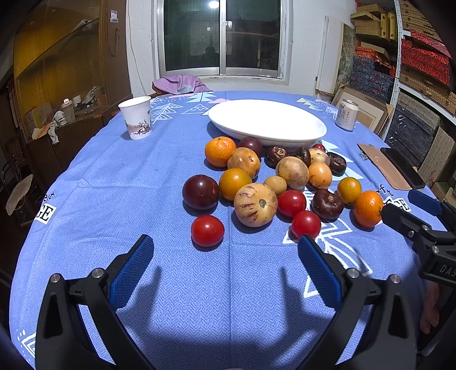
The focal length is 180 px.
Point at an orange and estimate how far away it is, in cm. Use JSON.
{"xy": [219, 149], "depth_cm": 23.7}
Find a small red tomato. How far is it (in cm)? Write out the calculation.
Pixel: (208, 230)
Edges: (191, 230), (224, 230)
Apparent size = 224 - 191 = 33 px
True size ≈ 3.0 cm
Depth = focal length · true size / apparent size = 180 · 3.0 / 33 = 16.4 cm
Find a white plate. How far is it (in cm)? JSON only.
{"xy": [276, 123], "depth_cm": 38.2}
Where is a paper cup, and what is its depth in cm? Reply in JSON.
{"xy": [135, 109], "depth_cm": 29.2}
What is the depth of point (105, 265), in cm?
13.3
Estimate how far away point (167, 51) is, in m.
1.149
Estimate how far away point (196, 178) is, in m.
0.181
